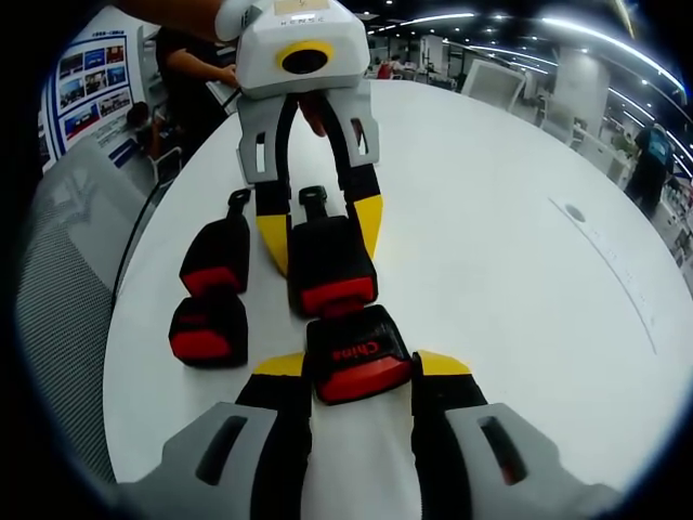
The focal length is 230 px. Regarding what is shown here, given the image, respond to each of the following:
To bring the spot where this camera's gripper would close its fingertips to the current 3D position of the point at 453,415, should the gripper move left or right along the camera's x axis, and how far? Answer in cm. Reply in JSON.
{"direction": "right", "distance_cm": 2.8}

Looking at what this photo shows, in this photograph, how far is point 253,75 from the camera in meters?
0.092

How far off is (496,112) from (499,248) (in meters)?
0.883

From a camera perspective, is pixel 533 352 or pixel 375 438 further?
pixel 533 352

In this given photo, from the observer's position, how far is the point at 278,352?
0.430 feet

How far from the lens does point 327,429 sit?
99 millimetres

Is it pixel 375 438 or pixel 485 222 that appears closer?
pixel 375 438

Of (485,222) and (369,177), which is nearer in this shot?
(369,177)

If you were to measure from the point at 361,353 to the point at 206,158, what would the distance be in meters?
0.494

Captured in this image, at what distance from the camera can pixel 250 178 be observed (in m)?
0.137

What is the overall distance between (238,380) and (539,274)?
0.258 m

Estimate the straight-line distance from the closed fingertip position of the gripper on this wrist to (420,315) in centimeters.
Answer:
5.2

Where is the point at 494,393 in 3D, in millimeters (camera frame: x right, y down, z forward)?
(88, 85, 103)

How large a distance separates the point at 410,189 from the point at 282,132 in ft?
0.529

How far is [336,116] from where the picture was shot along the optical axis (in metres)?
0.136

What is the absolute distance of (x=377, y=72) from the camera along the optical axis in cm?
371.0

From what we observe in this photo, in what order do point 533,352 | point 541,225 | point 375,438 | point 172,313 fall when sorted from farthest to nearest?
1. point 541,225
2. point 172,313
3. point 533,352
4. point 375,438

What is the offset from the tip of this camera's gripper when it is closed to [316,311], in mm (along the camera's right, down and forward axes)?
(-26, -29, 10)

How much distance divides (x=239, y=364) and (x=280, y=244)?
0.087 metres

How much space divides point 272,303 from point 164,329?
10.5cm

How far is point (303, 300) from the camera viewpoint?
0.131 metres

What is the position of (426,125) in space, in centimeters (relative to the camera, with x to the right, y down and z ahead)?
(16.6, -29.6, 43.4)

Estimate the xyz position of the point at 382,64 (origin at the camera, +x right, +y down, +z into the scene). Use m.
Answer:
(0.671, -4.238, 3.685)

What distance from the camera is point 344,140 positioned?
14.3 centimetres

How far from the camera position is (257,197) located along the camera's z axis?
0.143m

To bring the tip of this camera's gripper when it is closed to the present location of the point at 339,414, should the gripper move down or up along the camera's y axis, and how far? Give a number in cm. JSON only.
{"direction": "down", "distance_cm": 2.6}

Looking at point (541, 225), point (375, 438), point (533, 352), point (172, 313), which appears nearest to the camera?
point (375, 438)
